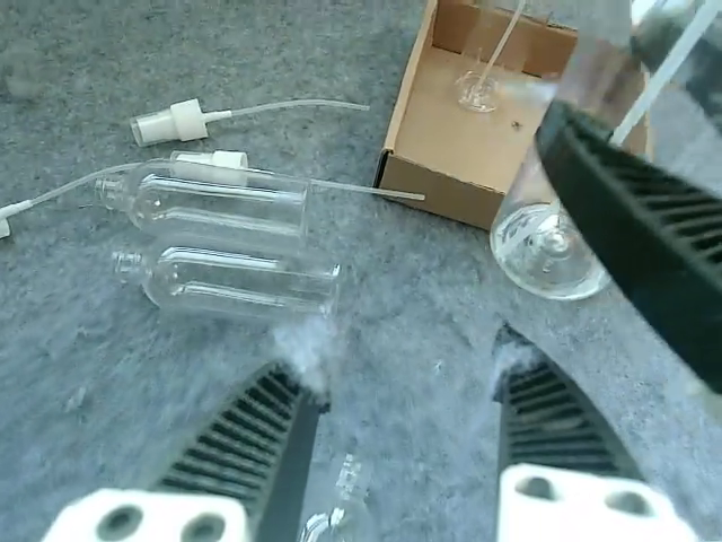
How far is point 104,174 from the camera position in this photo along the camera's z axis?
305 mm

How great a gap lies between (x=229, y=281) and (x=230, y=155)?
0.255 ft

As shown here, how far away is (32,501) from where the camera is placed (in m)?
0.22

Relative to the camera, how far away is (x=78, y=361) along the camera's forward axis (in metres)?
0.25

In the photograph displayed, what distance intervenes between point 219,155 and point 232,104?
0.06 metres

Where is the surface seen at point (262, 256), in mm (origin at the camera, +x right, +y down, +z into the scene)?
(-56, -8, 291)

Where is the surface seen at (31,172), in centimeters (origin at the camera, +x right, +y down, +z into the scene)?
(-19.4, -5.8, 30.0)

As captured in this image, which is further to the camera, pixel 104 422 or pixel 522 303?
pixel 522 303

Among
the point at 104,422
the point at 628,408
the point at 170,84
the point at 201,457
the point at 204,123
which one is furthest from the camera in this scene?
the point at 170,84

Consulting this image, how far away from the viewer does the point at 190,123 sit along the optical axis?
30.7cm

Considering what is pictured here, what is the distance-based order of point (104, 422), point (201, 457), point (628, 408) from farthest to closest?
point (628, 408)
point (104, 422)
point (201, 457)

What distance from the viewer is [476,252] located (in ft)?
1.01

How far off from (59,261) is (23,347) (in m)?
0.05

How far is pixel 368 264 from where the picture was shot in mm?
296

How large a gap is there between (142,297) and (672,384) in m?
0.29

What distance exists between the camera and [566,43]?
35.5 centimetres

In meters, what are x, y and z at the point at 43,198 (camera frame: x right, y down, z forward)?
(-0.182, -0.041, 0.293)

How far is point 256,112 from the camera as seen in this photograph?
339 mm

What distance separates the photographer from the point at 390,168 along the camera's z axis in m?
0.29

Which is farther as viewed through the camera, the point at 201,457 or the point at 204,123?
the point at 204,123

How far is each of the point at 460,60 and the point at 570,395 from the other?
33.4 centimetres

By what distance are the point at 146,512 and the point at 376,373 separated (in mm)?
198

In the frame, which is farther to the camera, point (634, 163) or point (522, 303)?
point (522, 303)
